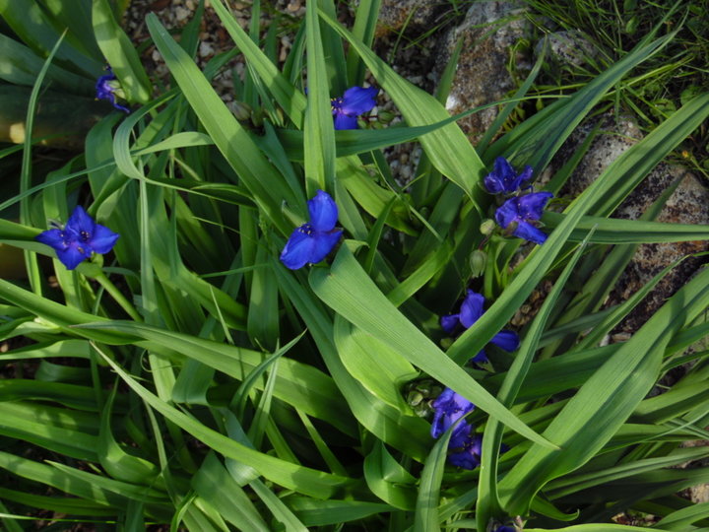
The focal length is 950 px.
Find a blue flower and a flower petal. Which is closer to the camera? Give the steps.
Blue flower: at (79, 238), depth ≈ 59.6 cm
Flower petal: at (448, 411), depth ≈ 53.8 cm
Comparison: 53.8 < 59.6
Closer: flower petal
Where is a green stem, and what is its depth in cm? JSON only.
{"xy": [118, 297], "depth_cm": 65.1}
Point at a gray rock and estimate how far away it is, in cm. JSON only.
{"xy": [565, 48], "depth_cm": 76.8}
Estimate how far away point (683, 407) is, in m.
0.593
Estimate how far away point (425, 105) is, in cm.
56.1
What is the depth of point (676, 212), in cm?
72.3
